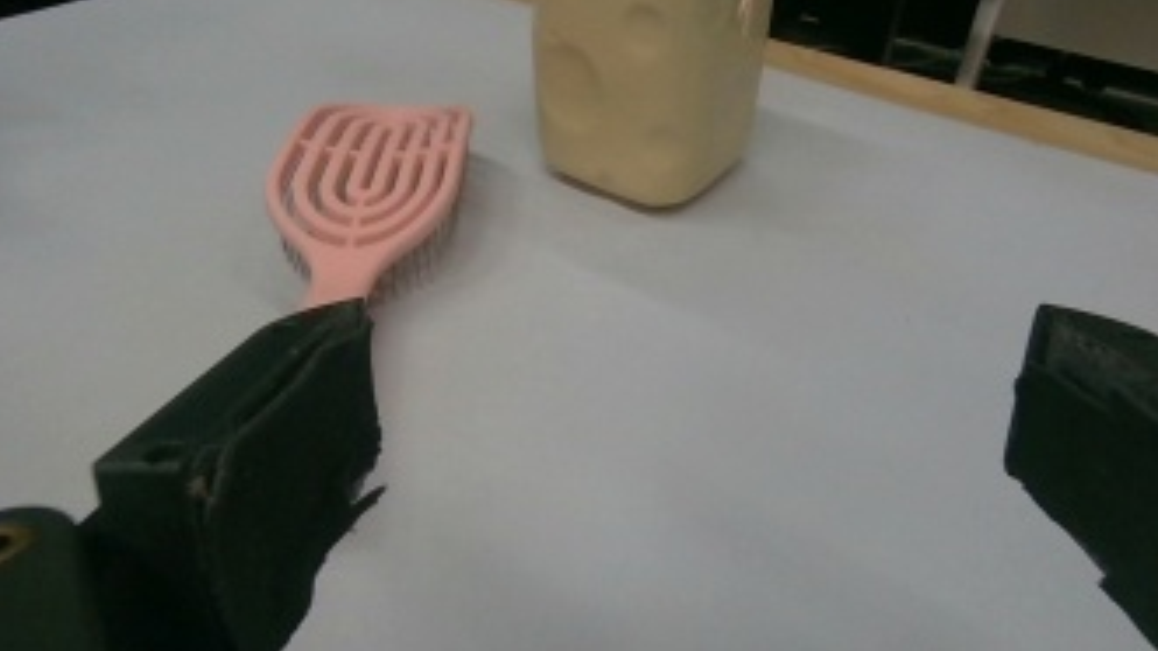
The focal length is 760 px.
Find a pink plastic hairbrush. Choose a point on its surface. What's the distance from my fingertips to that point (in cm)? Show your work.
Where the fingertips would meet: pixel (674, 358), depth ≈ 11.2 cm
Pink plastic hairbrush: pixel (372, 162), depth ≈ 30.7 cm
Ahead = object depth - fingertip depth = 30.7 - 11.2 = 19.5 cm
Right of the fingertips ≈ -10.6 cm
Down from the fingertips ≈ -6.5 cm
Straight-line distance = √(ahead² + right² + down²) = √(19.5² + (-10.6)² + (-6.5)²) = 23.1 cm
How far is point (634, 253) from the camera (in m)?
0.317
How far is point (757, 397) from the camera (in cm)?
25.6
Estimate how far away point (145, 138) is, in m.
0.380
